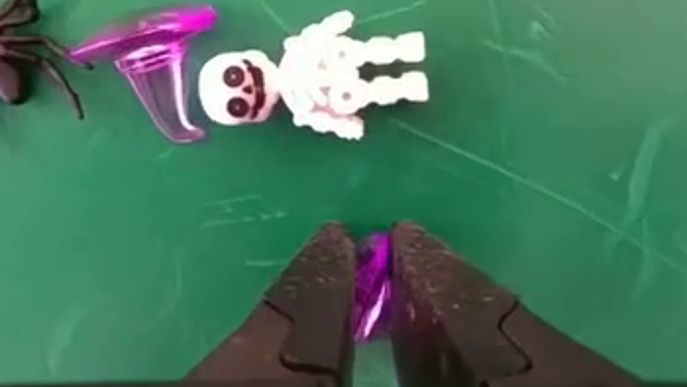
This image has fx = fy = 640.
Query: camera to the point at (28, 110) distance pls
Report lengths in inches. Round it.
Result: around 4 inches
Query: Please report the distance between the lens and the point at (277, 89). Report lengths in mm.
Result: around 99 millimetres
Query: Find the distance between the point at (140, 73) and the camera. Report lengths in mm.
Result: around 102 millimetres
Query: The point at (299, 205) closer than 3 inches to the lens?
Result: nope
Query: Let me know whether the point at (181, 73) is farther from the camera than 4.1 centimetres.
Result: yep
